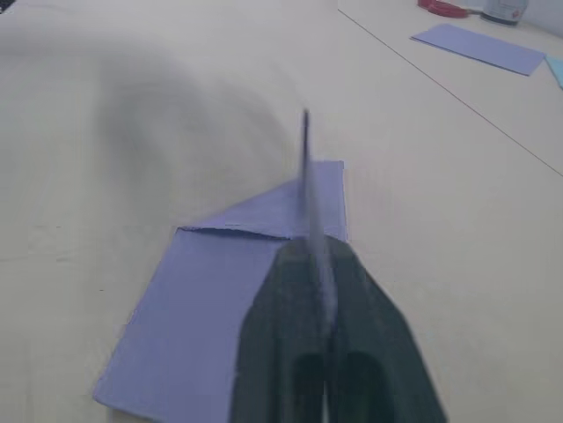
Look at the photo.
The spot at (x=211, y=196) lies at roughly 162 millimetres from the camera.
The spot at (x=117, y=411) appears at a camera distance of 94 millimetres.
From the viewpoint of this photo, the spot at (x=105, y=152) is 175 millimetres away.
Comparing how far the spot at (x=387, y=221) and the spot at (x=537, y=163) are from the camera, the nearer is the spot at (x=387, y=221).
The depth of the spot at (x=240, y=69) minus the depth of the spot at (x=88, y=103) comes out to 68 millimetres.
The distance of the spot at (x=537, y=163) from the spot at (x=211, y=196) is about 232 millimetres.
